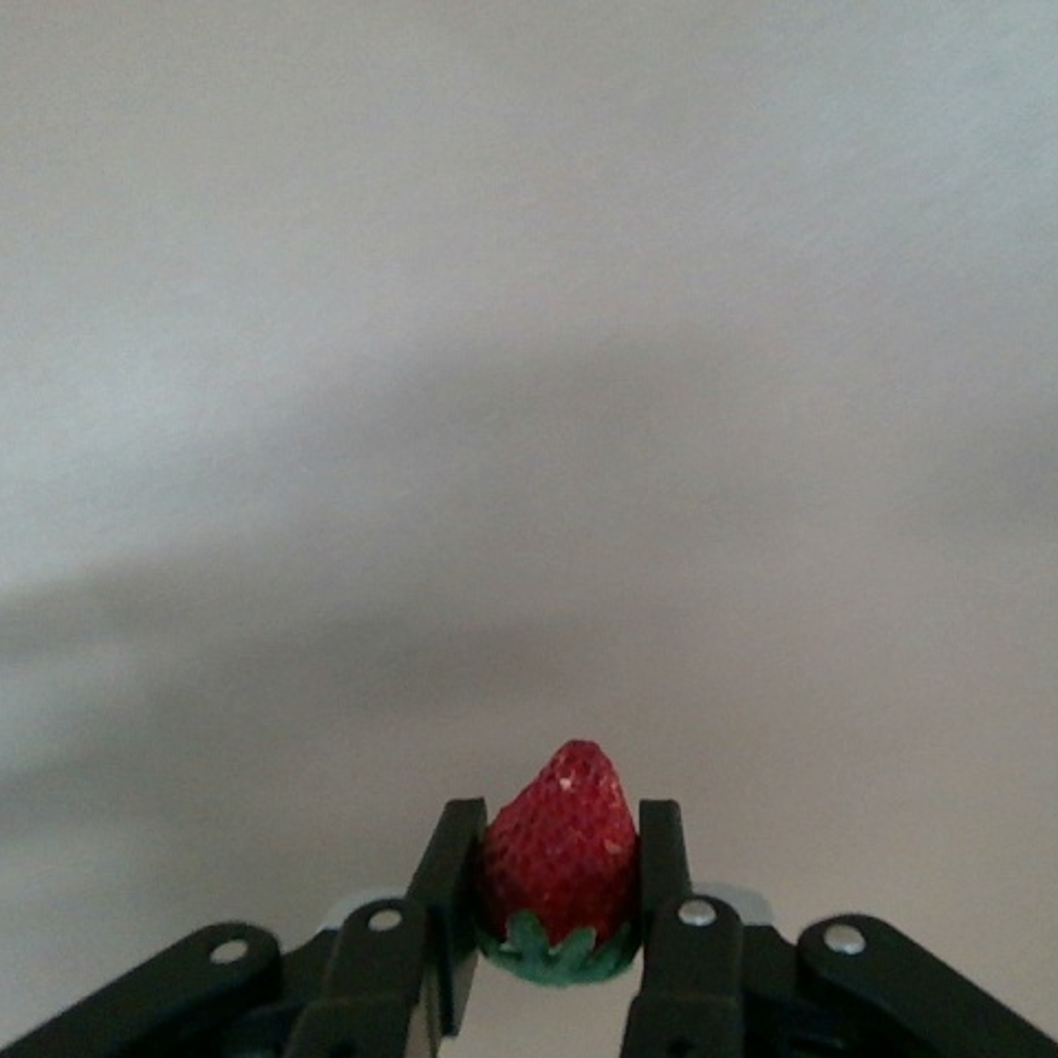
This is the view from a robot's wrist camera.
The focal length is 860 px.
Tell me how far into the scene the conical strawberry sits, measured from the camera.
Estimated at 135 mm.
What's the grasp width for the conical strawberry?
25 mm
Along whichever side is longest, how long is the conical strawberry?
Looks like 36 mm.
